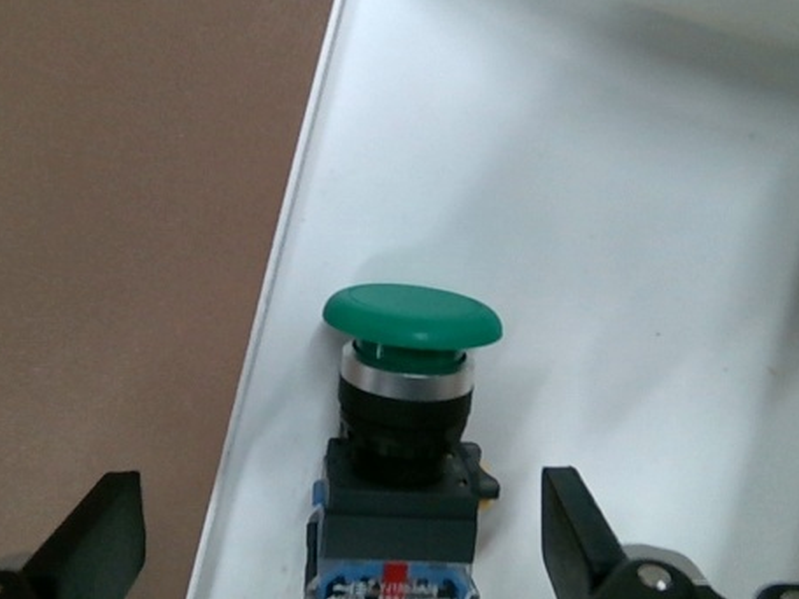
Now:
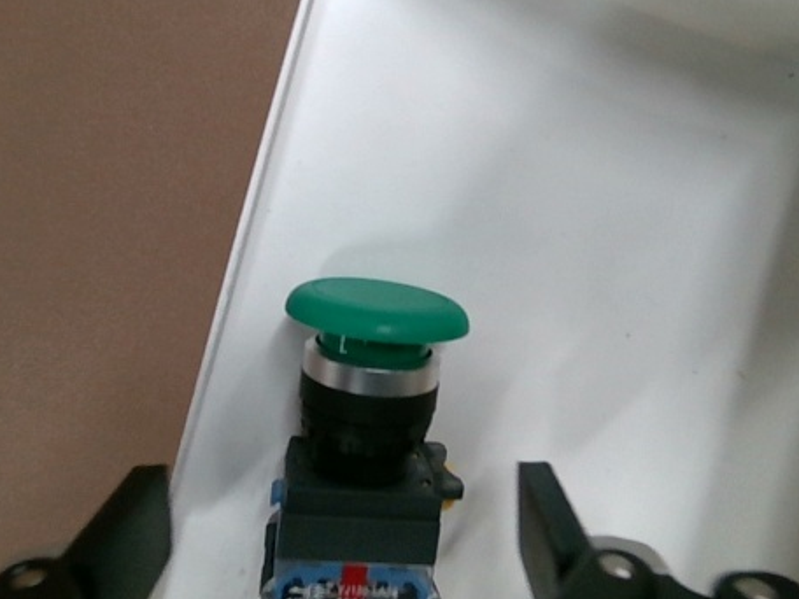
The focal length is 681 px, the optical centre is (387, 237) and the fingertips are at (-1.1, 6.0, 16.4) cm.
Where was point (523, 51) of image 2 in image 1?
[548, 57]
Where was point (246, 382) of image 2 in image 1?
[285, 386]
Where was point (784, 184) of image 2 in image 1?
out of view
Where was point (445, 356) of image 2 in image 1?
[479, 358]
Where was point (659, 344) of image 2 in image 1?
[690, 343]
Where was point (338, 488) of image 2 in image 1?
[377, 489]
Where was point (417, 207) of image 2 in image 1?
[447, 211]
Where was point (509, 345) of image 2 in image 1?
[539, 345]
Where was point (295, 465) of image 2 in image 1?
[335, 466]
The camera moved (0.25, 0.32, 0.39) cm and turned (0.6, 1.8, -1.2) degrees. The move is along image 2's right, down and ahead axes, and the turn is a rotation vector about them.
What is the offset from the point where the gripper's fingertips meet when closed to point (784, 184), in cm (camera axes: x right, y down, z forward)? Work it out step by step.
Same point in image 1: out of view, so can't triangulate
Estimated depth ≈ 17.8 cm
Right of the camera = (x - centre x) × depth / focal length = (784 - 387) × 17.8 / 681 = 10.4 cm
Down from the camera = (y - centre y) × depth / focal length = (184 - 237) × 17.8 / 681 = -1.4 cm
Offset = (right, down, depth) - fingertips = (10.4, -1.4, 17.8) - (-1.1, 6.0, 16.4) = (11.5, -7.4, 1.4) cm
If I closed now, would that point be between the fingertips? no
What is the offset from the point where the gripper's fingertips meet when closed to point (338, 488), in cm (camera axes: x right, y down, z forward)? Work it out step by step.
Same point in image 1: (377, 489)
Lens distortion: small, but there's too little parallax to triangulate reliably
Estimated depth ≈ 13.9 cm
Right of the camera = (x - centre x) × depth / focal length = (338 - 387) × 13.9 / 681 = -1.0 cm
Down from the camera = (y - centre y) × depth / focal length = (488 - 237) × 13.9 / 681 = 5.1 cm
Offset = (right, down, depth) - fingertips = (-1.0, 5.1, 13.9) - (-1.1, 6.0, 16.4) = (0.1, -0.9, -2.5) cm
If I closed now, would that point be between the fingertips? maybe
